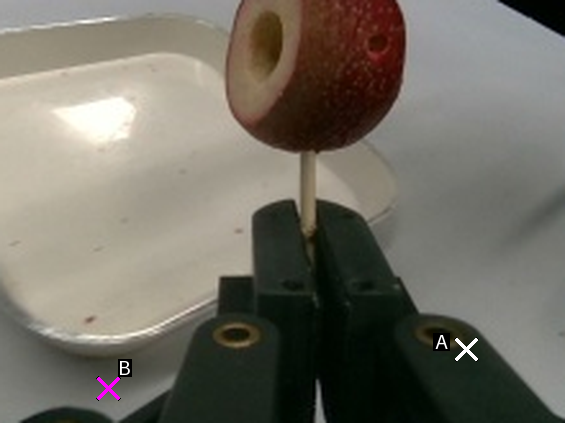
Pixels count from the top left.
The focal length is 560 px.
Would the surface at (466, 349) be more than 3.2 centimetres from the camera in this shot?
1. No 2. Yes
2
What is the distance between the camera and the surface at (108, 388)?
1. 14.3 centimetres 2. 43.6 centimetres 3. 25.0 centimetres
1
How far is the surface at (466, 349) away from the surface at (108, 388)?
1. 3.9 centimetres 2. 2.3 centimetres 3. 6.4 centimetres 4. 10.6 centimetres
4
